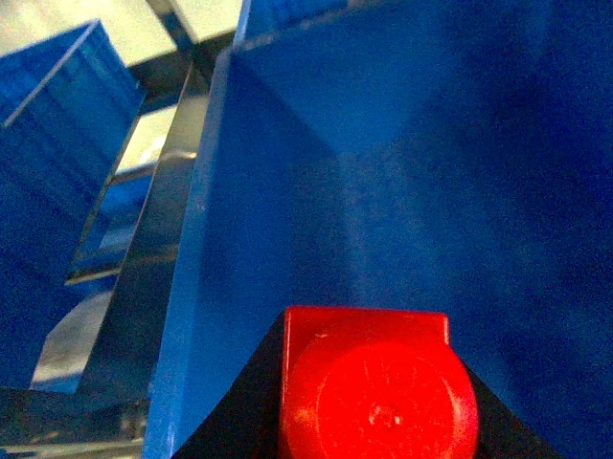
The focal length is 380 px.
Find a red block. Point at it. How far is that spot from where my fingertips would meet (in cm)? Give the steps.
Where the fingertips would meet: at (349, 323), depth ≈ 10.1 cm
Red block: at (374, 383), depth ≈ 6.3 cm
Forward = object depth − fingertip depth = 6.3 − 10.1 = -3.8 cm
Right of the fingertips ≈ 0.1 cm
Down from the fingertips ≈ 0.2 cm
Straight-line distance = √(forward² + right² + down²) = √((-3.8)² + 0.1² + 0.2²) = 3.8 cm
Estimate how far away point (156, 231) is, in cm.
49.1
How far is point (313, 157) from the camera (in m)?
0.497
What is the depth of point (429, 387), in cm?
6.0
